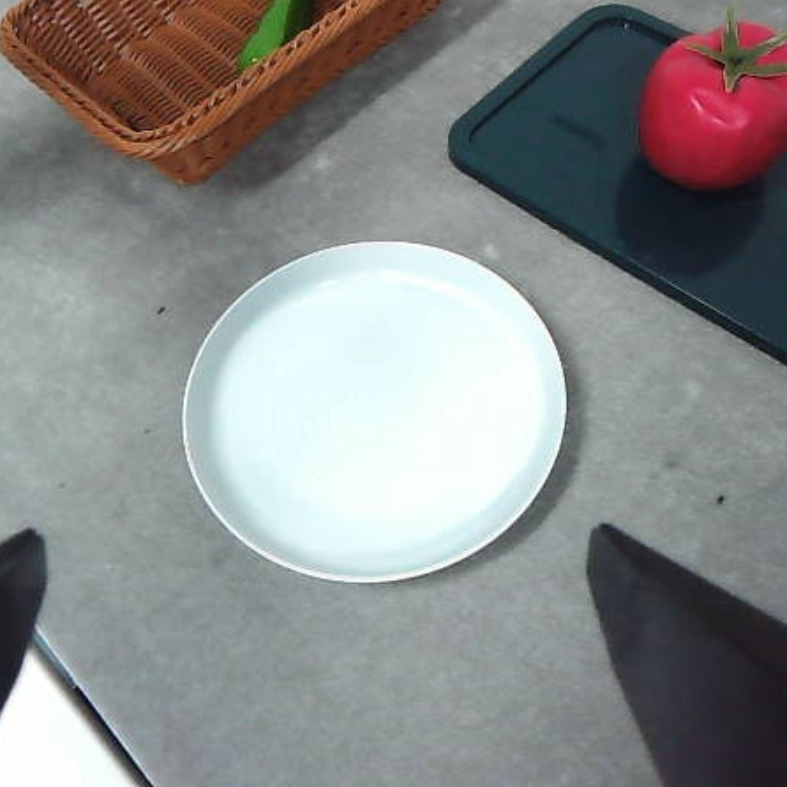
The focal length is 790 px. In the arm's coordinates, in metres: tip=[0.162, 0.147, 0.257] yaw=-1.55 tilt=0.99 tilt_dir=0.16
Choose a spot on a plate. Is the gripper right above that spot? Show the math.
Plate: pixel (374, 397)
Going straight down, the gripper lands at: (434, 775)
Error right in the image ≈ -0.017 m
Error up in the image ≈ 0.167 m
Image right, in the arm's axes = (cos(yaw), sin(yaw)) = (cos(-1.55), sin(-1.55)) = (0.021, -1.000)
Image up, in the arm's axes = (-sin(yaw), cos(yaw)) = (1.000, 0.021)
Move = error right * image right + error up * image up = -0.017 * (0.021, -1.000) + 0.167 * (1.000, 0.021) = (0.167, 0.021) m
New position = tip + move = (0.162, 0.147) + (0.167, 0.021) = (0.329, 0.168) m
Length of the move = sqrt(0.167^2 + 0.021^2) = 0.168 m
Lined up (within 0.02 m)? 0.168 >= 0.02, so no
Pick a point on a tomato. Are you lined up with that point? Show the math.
Tomato: pixel (722, 90)
Going straight down, the gripper lands at: (434, 775)
Error right in the image ≈ 0.163 m
Error up in the image ≈ 0.278 m
Image right, in the arm's axes = (cos(yaw), sin(yaw)) = (cos(-1.55), sin(-1.55)) = (0.021, -1.000)
Image up, in the arm's axes = (-sin(yaw), cos(yaw)) = (1.000, 0.021)
Move = error right * image right + error up * image up = 0.163 * (0.021, -1.000) + 0.278 * (1.000, 0.021) = (0.281, -0.157) m
New position = tip + move = (0.162, 0.147) + (0.281, -0.157) = (0.443, -0.010) m
Length of the move = sqrt(0.281^2 + (-0.157)^2) = 0.322 m
Lined up (within 0.02 m)? 0.322 >= 0.02, so no
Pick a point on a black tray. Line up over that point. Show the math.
Black tray: pixel (766, 256)
Going straight down, the gripper lands at: (434, 775)
Error right in the image ≈ 0.184 m
Error up in the image ≈ 0.228 m
Image right, in the arm's axes = (cos(yaw), sin(yaw)) = (cos(-1.55), sin(-1.55)) = (0.021, -1.000)
Image up, in the arm's axes = (-sin(yaw), cos(yaw)) = (1.000, 0.021)
Move = error right * image right + error up * image up = 0.184 * (0.021, -1.000) + 0.228 * (1.000, 0.021) = (0.232, -0.179) m
New position = tip + move = (0.162, 0.147) + (0.232, -0.179) = (0.394, -0.032) m
Length of the move = sqrt(0.232^2 + (-0.179)^2) = 0.293 m
Lined up before the move (within 0.02 m)? 0.293 >= 0.02, so no
